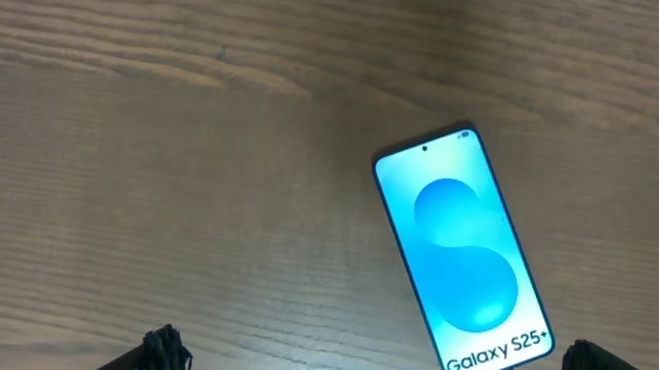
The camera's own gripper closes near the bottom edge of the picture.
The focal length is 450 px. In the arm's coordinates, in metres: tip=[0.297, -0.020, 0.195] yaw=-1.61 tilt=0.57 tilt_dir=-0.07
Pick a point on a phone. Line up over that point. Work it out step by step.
Phone: pixel (485, 318)
Where the gripper would land: (366, 294)
Error right in the picture ≈ 0.077 m
Error up in the picture ≈ -0.014 m
Picture right, in the arm's axes = (cos(yaw), sin(yaw)) = (cos(-1.61), sin(-1.61)) = (-0.039, -0.999)
Picture up, in the arm's axes = (-sin(yaw), cos(yaw)) = (0.999, -0.039)
Move = error right * picture right + error up * picture up = 0.077 * (-0.039, -0.999) + (-0.014) * (0.999, -0.039) = (-0.017, -0.076) m
Goal = tip + move = (0.297, -0.020) + (-0.017, -0.076) = (0.280, -0.096) m
Length of the move = sqrt((-0.017)^2 + (-0.076)^2) = 0.078 m
Lined up before moving (within 0.02 m)? 0.078 >= 0.02, so no
